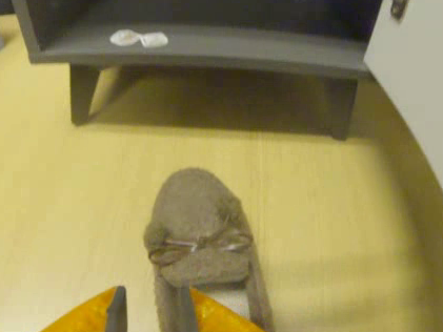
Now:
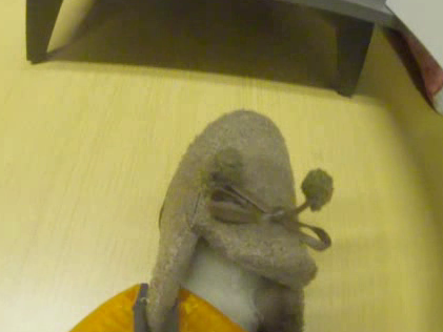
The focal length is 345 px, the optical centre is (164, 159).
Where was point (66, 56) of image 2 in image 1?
[104, 118]
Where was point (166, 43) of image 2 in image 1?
[186, 103]
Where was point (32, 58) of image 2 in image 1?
[75, 121]
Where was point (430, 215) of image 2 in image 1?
[415, 238]
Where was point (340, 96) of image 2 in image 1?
[335, 140]
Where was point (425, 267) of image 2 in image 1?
[410, 282]
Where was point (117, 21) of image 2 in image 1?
[145, 83]
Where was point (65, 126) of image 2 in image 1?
[107, 178]
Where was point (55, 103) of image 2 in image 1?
[97, 158]
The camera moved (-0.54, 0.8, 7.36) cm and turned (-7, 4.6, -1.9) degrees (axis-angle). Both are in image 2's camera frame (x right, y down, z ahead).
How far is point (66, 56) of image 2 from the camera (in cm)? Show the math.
In image 1: (104, 118)
Lens distortion: too large to triangulate
Depth: about 32.7 cm
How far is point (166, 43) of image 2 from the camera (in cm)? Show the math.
In image 1: (186, 103)
Lens distortion: too large to triangulate
Depth: about 34.6 cm
